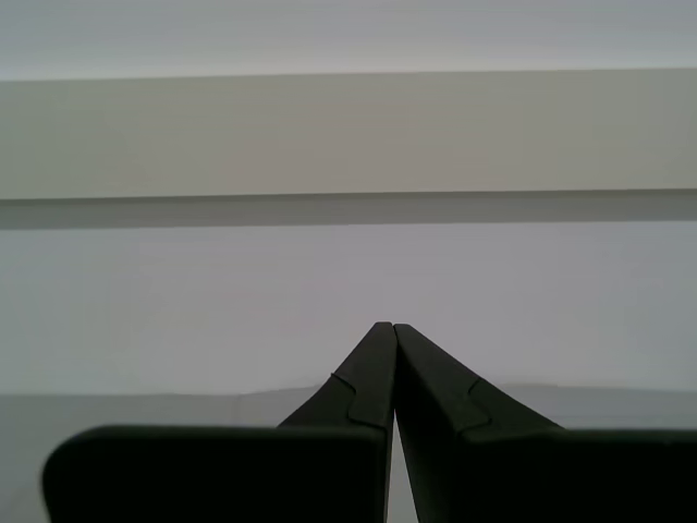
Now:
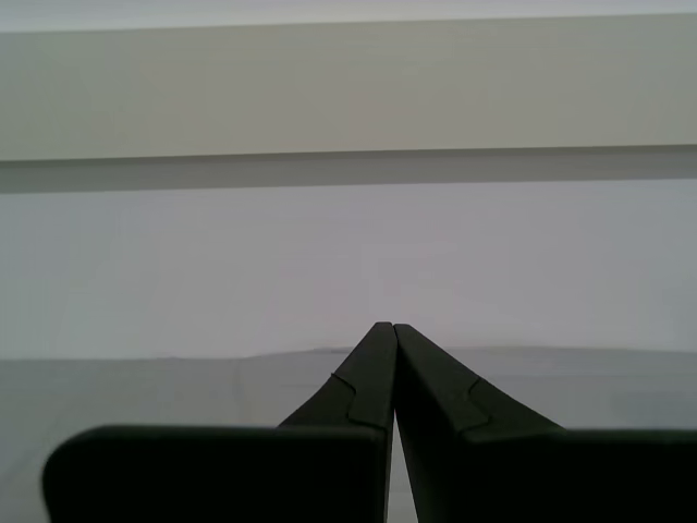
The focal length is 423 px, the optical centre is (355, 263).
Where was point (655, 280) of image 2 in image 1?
[655, 316]
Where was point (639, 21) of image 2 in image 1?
[634, 68]
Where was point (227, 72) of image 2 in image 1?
[230, 114]
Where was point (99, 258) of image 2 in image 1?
[100, 292]
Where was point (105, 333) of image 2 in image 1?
[103, 367]
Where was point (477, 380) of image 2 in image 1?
on the gripper
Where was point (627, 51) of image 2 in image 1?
[623, 96]
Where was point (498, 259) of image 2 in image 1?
[498, 295]
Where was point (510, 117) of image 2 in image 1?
[509, 158]
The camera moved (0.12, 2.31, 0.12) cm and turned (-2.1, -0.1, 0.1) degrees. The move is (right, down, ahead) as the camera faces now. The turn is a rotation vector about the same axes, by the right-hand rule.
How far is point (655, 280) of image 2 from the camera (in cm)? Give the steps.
In image 1: (655, 316)
Lens distortion: small
Without the rotation = (655, 316) rotated by (2.1, 0.1, -0.1) degrees = (655, 300)
Shift in y = 300 − 280 = 20 px
Pixels from centre = 300 − 263 = 37 px
Depth = (focal length × move down − pixels from centre × move ahead) / shift = (423 × 2.31 − 37 × 0.12) / 20 = (977.13 − 4.44) / 20 = 972.69 / 20 = 48.6 cm
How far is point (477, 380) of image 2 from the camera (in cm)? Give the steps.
In image 1: it moves with the camera, so can't triangulate
Estimated depth ≈ 7.2 cm
